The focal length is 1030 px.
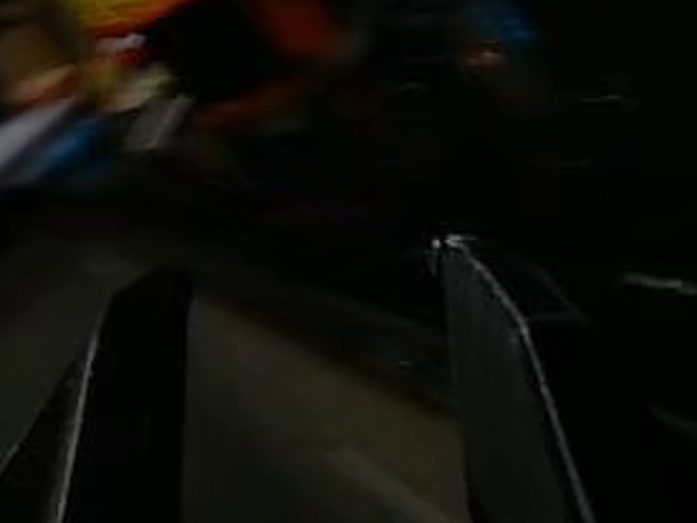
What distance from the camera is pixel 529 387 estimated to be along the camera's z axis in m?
0.085

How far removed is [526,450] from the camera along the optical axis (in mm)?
84

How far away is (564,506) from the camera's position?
0.076 metres

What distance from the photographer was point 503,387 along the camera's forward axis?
9.1cm

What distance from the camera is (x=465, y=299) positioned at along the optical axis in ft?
0.342

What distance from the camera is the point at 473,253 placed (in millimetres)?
104
